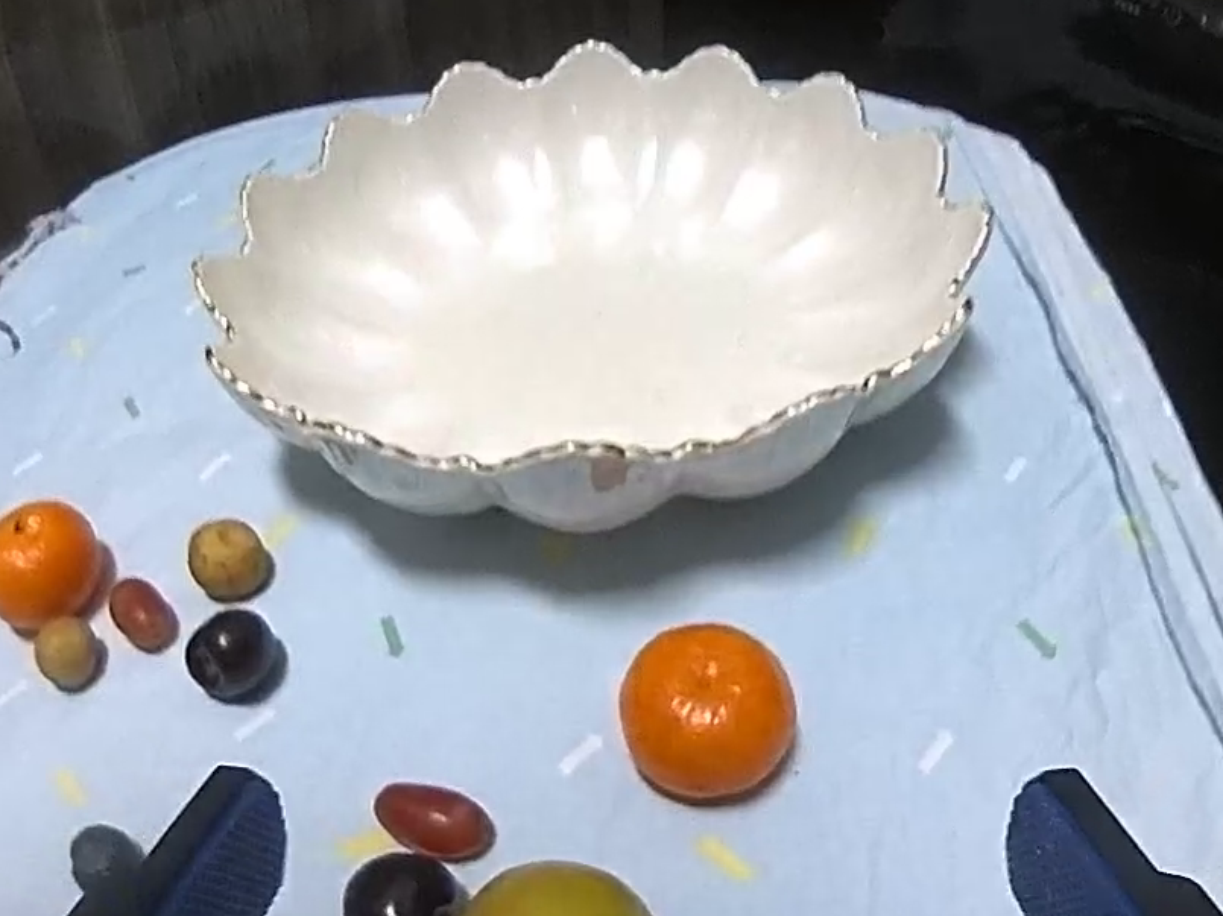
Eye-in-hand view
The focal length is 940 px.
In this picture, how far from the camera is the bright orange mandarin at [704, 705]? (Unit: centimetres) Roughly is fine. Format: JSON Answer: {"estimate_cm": 22}
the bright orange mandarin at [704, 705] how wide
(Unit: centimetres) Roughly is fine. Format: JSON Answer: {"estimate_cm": 4}
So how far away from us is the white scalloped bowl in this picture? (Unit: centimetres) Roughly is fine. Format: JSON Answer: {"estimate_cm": 38}
